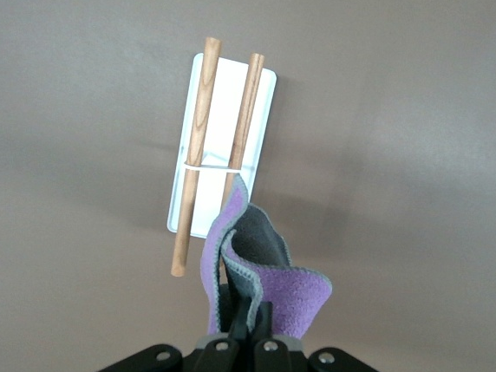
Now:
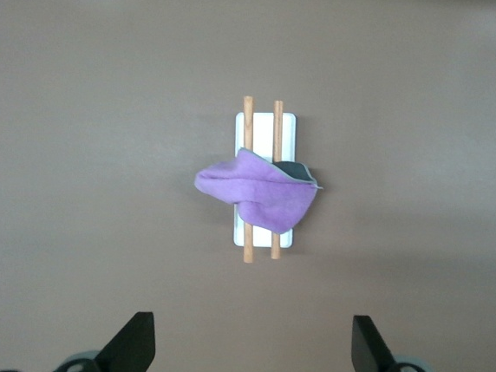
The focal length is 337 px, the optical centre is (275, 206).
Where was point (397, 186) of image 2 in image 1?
[383, 193]
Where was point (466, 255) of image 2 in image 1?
[437, 284]
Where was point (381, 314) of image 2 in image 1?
[328, 332]
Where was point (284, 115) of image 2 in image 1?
[263, 73]
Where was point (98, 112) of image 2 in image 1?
out of view
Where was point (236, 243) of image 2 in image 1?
[169, 228]
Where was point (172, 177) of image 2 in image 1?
[90, 124]
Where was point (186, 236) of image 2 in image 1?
[103, 207]
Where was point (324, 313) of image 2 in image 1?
hidden
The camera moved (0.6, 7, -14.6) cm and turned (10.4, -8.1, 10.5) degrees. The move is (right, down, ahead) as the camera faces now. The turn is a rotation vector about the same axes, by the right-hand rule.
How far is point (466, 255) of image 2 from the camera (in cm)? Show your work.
In image 1: (437, 284)
Lens distortion: small
Without the rotation = (437, 284) rotated by (-10.4, 8.1, -10.5) degrees = (532, 321)
Shift in x = 532 − 466 = 66 px
Pixels from centre = 532 − 275 = 257 px
Depth = (focal length × move right − pixels from centre × move ahead) / shift = (337 × 0.6 − 257 × (-14.6)) / 66 = (202.2 − (-3752.2)) / 66 = 3954.4 / 66 = 59.9 cm
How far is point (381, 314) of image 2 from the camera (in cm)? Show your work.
In image 1: (328, 332)
Lens distortion: small
Without the rotation = (328, 332) rotated by (-10.4, 8.1, -10.5) degrees = (417, 396)
Shift in y = 396 − 314 = 82 px
Pixels from centre = 396 − 206 = 190 px
Depth = (focal length × move down − pixels from centre × move ahead) / shift = (337 × 7 − 190 × (-14.6)) / 82 = (2359 − (-2774)) / 82 = 5133 / 82 = 62.6 cm
